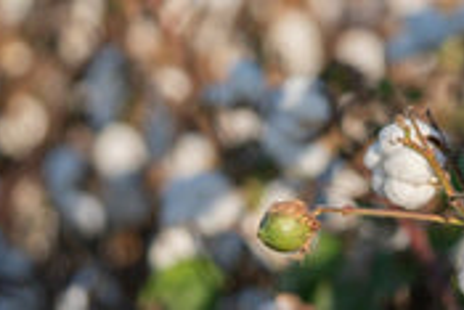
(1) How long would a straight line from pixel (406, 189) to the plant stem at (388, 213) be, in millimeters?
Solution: about 183 mm
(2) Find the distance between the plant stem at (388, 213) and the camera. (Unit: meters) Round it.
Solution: about 1.29 m
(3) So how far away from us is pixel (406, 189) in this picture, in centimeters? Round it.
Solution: about 148 cm
